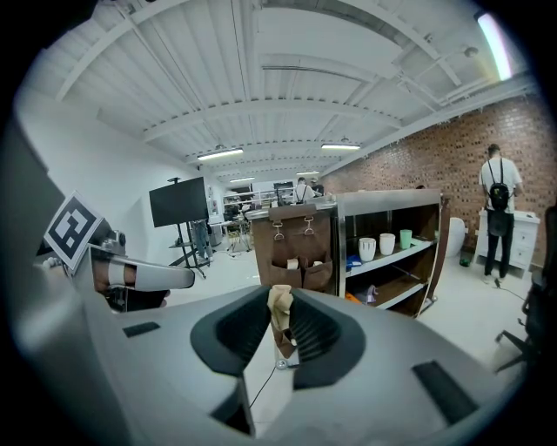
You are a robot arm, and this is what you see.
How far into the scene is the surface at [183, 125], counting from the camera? 1802 mm
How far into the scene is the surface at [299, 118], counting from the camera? 2450 mm
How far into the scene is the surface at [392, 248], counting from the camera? 515 mm
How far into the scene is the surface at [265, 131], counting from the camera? 2857 mm
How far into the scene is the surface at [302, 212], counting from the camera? 407 mm
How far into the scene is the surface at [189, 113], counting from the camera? 1661 mm
